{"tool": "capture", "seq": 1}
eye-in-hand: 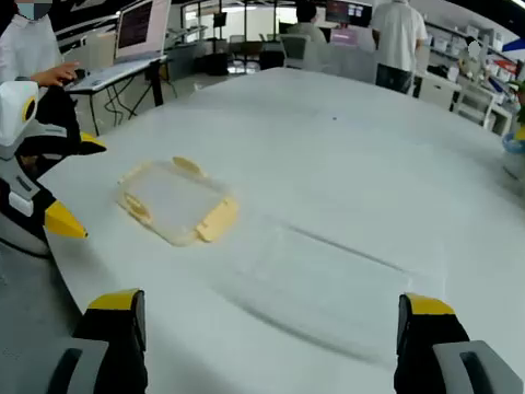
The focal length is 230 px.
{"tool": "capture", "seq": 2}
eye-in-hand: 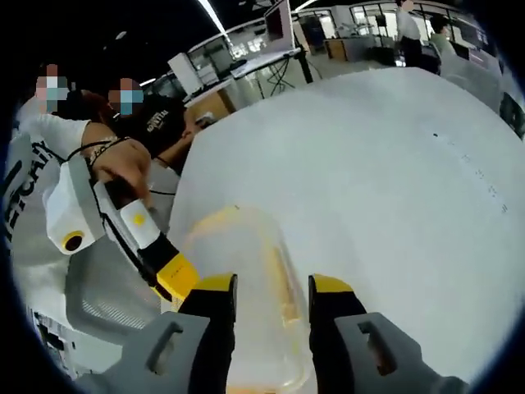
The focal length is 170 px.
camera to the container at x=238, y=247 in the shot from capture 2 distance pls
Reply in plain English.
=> The container at x=238, y=247 in the shot from capture 2 has a depth from the camera of 232 millimeters.
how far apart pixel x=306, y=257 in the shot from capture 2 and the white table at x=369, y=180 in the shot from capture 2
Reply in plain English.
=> A string stretched from pixel x=306, y=257 in the shot from capture 2 to the white table at x=369, y=180 in the shot from capture 2 would measure 140 millimeters.
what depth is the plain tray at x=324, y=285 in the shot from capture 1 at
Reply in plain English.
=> The camera depth at the plain tray at x=324, y=285 in the shot from capture 1 is 207 millimeters.
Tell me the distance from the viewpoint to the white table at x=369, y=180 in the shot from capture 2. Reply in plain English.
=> The camera sees the white table at x=369, y=180 in the shot from capture 2 at a depth of 218 millimeters.
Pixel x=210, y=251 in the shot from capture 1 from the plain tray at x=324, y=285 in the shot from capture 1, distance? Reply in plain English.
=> The segment joining pixel x=210, y=251 in the shot from capture 1 and the plain tray at x=324, y=285 in the shot from capture 1 has a length of 122 millimeters.
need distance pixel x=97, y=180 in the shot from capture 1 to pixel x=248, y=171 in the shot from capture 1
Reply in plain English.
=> As the crow flies, pixel x=97, y=180 in the shot from capture 1 to pixel x=248, y=171 in the shot from capture 1 is 280 millimeters.
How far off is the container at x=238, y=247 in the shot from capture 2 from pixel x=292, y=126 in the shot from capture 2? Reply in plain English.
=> distance from pixel x=292, y=126 in the shot from capture 2 to the container at x=238, y=247 in the shot from capture 2 is roughly 295 millimeters
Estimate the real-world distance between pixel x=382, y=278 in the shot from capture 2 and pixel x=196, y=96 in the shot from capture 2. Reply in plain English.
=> Pixel x=196, y=96 in the shot from capture 2 lies at a distance from pixel x=382, y=278 in the shot from capture 2 of about 2050 millimeters.
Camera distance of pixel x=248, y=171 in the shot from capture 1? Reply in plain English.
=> The distance from the camera to pixel x=248, y=171 in the shot from capture 1 comes out to 350 millimeters.
